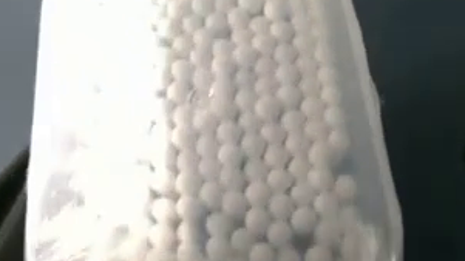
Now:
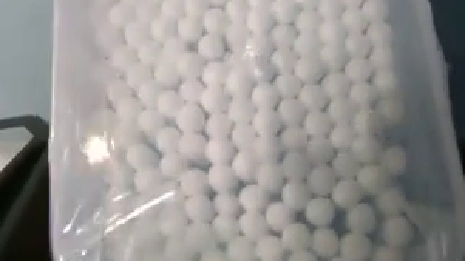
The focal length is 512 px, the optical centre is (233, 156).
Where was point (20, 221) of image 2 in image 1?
on the gripper
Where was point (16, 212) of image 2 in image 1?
on the gripper
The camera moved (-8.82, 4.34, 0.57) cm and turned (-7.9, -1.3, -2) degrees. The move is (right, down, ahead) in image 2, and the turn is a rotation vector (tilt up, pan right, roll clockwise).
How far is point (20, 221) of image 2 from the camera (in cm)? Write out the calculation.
Match in image 1: it moves with the camera, so can't triangulate
Estimated depth: about 9.1 cm
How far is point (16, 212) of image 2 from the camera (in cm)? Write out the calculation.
Match in image 1: it moves with the camera, so can't triangulate
Estimated depth: about 9.1 cm
